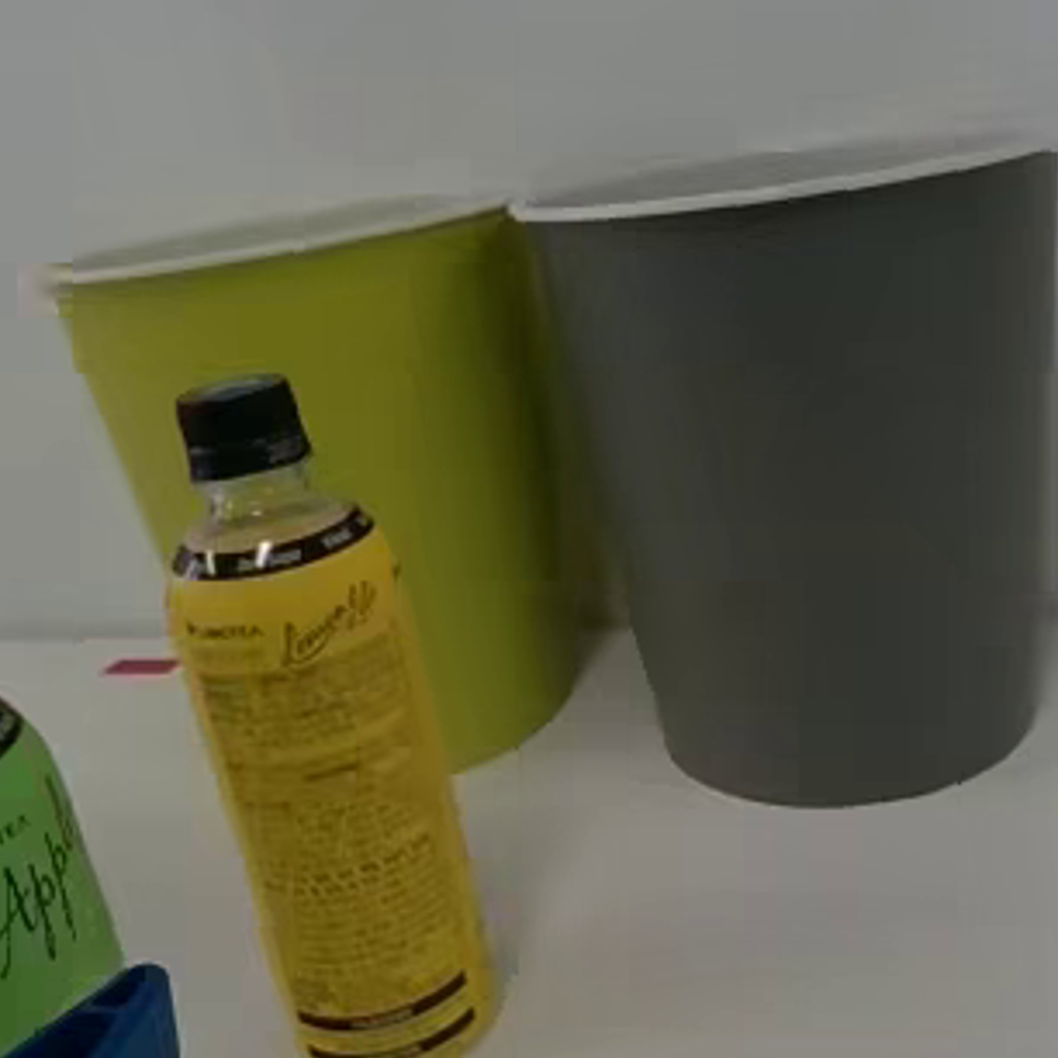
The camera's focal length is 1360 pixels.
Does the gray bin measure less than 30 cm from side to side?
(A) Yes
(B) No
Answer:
A
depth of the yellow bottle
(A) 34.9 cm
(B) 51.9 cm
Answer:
A
